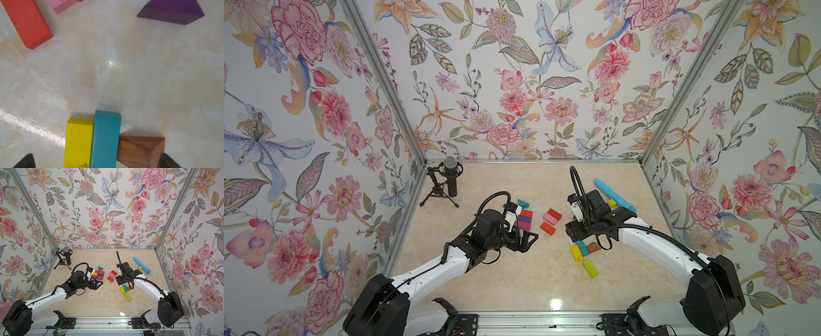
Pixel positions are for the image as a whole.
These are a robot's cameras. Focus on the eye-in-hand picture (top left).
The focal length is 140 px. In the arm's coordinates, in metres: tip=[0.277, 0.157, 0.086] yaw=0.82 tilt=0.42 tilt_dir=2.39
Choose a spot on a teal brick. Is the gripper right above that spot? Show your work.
Teal brick: pixel (105, 139)
Where the gripper would land: (97, 129)
Gap right in the picture ≈ 0.010 m
Gap up in the picture ≈ -0.012 m
Picture right, in the arm's axes = (cos(yaw), sin(yaw)) = (cos(0.82), sin(0.82)) = (0.682, 0.731)
Picture up, in the arm's axes = (-sin(yaw), cos(yaw)) = (-0.731, 0.682)
Move = gap right × picture right + gap up × picture up = 0.010 × (0.682, 0.731) + (-0.012) × (-0.731, 0.682) = (0.016, -0.001) m
Goal = tip + move = (0.277, 0.157) + (0.016, -0.001) = (0.293, 0.156) m
Distance to move = √(0.016² + (-0.001)²) = 0.016 m
Lined up (within 0.02 m)? 0.016 < 0.02, so yes
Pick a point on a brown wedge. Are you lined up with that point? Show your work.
Brown wedge: pixel (141, 154)
Where the gripper would land: (97, 129)
Gap right in the picture ≈ 0.051 m
Gap up in the picture ≈ -0.027 m
Picture right, in the arm's axes = (cos(yaw), sin(yaw)) = (cos(0.82), sin(0.82)) = (0.682, 0.731)
Picture up, in the arm's axes = (-sin(yaw), cos(yaw)) = (-0.731, 0.682)
Move = gap right × picture right + gap up × picture up = 0.051 × (0.682, 0.731) + (-0.027) × (-0.731, 0.682) = (0.055, 0.019) m
Goal = tip + move = (0.277, 0.157) + (0.055, 0.019) = (0.332, 0.176) m
Distance to move = √(0.055² + 0.019²) = 0.058 m
Lined up (within 0.02 m)? 0.058 ≥ 0.02, so no
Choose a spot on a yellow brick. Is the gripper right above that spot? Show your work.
Yellow brick: pixel (78, 148)
Where the gripper would land: (97, 129)
Gap right in the picture ≈ -0.022 m
Gap up in the picture ≈ -0.022 m
Picture right, in the arm's axes = (cos(yaw), sin(yaw)) = (cos(0.82), sin(0.82)) = (0.682, 0.731)
Picture up, in the arm's axes = (-sin(yaw), cos(yaw)) = (-0.731, 0.682)
Move = gap right × picture right + gap up × picture up = -0.022 × (0.682, 0.731) + (-0.022) × (-0.731, 0.682) = (0.001, -0.031) m
Goal = tip + move = (0.277, 0.157) + (0.001, -0.031) = (0.278, 0.126) m
Distance to move = √(0.001² + (-0.031)²) = 0.031 m
Lined up (within 0.02 m)? 0.031 ≥ 0.02, so no
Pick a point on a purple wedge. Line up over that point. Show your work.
Purple wedge: pixel (175, 2)
Where the gripper would land: (97, 129)
Gap right in the picture ≈ 0.074 m
Gap up in the picture ≈ 0.123 m
Picture right, in the arm's axes = (cos(yaw), sin(yaw)) = (cos(0.82), sin(0.82)) = (0.682, 0.731)
Picture up, in the arm's axes = (-sin(yaw), cos(yaw)) = (-0.731, 0.682)
Move = gap right × picture right + gap up × picture up = 0.074 × (0.682, 0.731) + 0.123 × (-0.731, 0.682) = (-0.039, 0.138) m
Goal = tip + move = (0.277, 0.157) + (-0.039, 0.138) = (0.238, 0.295) m
Distance to move = √((-0.039)² + 0.138²) = 0.143 m
Lined up before the move (within 0.02 m)? 0.143 ≥ 0.02, so no
